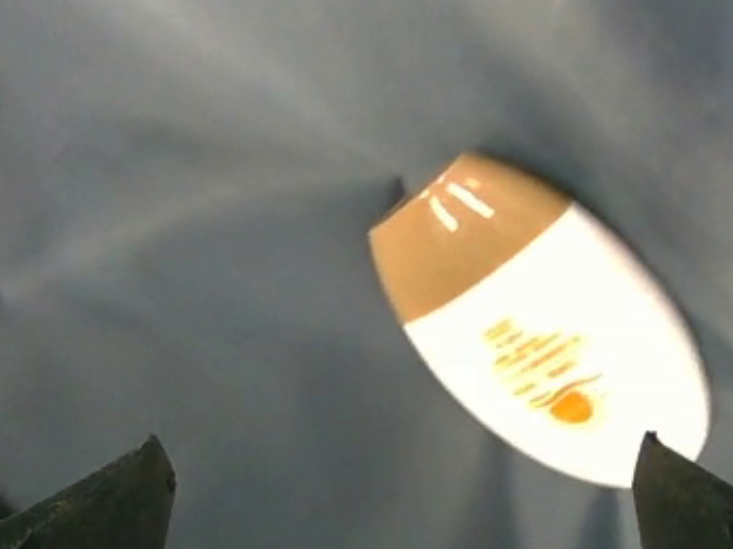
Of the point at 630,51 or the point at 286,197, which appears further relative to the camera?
the point at 286,197

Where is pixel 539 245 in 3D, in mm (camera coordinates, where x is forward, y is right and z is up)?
(180, 38, 6)

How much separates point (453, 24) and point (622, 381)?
8.7 cm

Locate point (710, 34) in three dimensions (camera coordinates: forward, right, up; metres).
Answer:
(0.155, 0.065, 0.045)

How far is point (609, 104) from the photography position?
16.5 centimetres

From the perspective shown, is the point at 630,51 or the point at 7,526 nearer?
the point at 7,526

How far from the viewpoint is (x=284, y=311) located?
0.694 ft

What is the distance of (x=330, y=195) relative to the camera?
20.3cm

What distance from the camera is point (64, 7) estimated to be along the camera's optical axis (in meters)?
0.203

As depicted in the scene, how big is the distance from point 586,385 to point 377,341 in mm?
55

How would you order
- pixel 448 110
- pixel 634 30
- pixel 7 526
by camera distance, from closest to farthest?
pixel 7 526
pixel 634 30
pixel 448 110

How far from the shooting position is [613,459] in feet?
0.654

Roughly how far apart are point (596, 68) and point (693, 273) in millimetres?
49

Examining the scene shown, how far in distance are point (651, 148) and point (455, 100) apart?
4.3 centimetres

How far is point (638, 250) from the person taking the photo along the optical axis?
179 millimetres

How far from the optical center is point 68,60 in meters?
0.204

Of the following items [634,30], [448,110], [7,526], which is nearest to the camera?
[7,526]

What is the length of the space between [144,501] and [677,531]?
8.3cm

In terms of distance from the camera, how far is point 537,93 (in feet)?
0.560

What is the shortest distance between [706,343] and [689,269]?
1.9 centimetres

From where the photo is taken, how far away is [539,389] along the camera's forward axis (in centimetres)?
19.6

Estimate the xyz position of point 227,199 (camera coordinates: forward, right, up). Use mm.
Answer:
(207, -33, 18)

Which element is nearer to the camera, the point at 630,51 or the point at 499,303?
the point at 630,51
